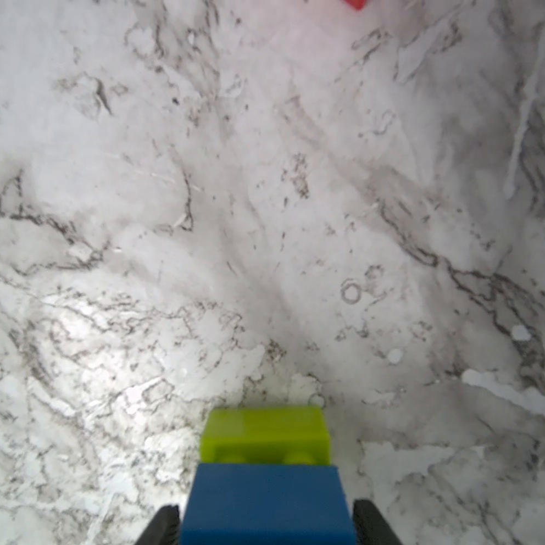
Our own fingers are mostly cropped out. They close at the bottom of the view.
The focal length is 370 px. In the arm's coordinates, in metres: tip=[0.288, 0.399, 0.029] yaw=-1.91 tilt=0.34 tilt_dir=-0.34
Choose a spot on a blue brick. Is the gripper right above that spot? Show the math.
Blue brick: at (267, 527)
Going straight down, the gripper lands at: (265, 530)
Offset right in the picture ≈ 0.000 m
Offset up in the picture ≈ 0.017 m
Picture right, in the arm's axes = (cos(yaw), sin(yaw)) = (cos(-1.91), sin(-1.91)) = (-0.333, -0.943)
Picture up, in the arm's axes = (-sin(yaw), cos(yaw)) = (0.943, -0.333)
Move = offset right × picture right + offset up × picture up = 0.000 × (-0.333, -0.943) + 0.017 × (0.943, -0.333) = (0.016, -0.006) m
Target = tip + move = (0.288, 0.399) + (0.016, -0.006) = (0.304, 0.393) m
Distance to move = √(0.016² + (-0.006)²) = 0.017 m
Lined up (within 0.02 m)? 0.017 < 0.02, so yes
